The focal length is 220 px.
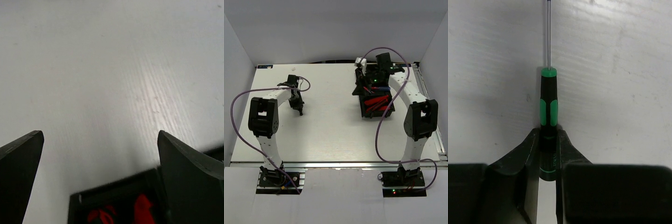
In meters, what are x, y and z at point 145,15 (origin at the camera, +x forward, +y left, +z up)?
(0.343, -0.053, 0.152)

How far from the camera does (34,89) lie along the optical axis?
1.151 ft

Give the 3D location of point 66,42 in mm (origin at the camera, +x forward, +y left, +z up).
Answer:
(355, 75, 114)

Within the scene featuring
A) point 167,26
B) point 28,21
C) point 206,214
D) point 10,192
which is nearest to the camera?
point 206,214

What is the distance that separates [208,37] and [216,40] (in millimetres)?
13

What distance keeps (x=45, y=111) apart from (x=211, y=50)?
26.7 cm

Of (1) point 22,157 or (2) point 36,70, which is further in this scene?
(2) point 36,70

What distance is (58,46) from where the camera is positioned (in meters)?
0.356

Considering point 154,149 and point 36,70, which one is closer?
point 154,149

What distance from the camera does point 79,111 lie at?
0.335 meters

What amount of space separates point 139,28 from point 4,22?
0.773 feet

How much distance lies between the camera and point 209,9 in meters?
0.331

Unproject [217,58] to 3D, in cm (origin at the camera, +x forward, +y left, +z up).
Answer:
(31.8, -15.4, 7.7)

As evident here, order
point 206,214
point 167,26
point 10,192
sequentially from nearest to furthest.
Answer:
point 206,214 < point 10,192 < point 167,26

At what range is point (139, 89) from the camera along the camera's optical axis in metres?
0.328

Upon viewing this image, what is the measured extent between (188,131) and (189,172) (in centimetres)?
22.7

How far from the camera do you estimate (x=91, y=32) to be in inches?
13.85

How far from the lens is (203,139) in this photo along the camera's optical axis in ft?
1.001

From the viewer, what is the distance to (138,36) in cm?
34.0

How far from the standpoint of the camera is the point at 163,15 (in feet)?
1.113

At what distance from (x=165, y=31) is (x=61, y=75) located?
0.175m

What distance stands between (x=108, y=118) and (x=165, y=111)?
8.3cm

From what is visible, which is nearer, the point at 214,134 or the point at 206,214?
the point at 206,214
